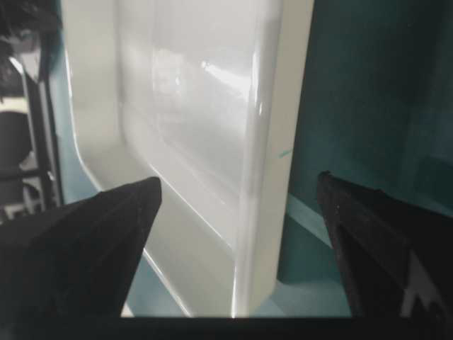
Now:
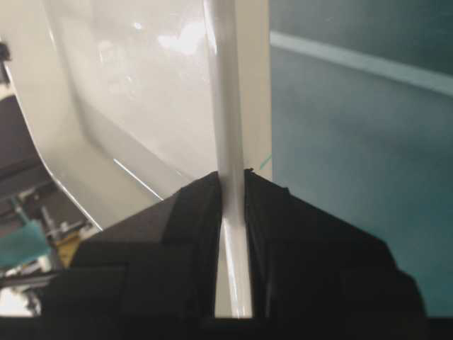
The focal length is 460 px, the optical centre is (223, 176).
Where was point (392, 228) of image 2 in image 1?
out of view
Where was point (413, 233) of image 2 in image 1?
out of view
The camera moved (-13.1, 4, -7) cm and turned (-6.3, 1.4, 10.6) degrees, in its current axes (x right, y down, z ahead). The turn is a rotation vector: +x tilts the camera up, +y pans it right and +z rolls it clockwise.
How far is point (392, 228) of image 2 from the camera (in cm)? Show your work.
Match in image 1: out of view, so can't triangulate
Depth ~ 39.5 cm
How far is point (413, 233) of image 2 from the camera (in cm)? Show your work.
Match in image 1: out of view, so can't triangulate
Depth ~ 37.7 cm
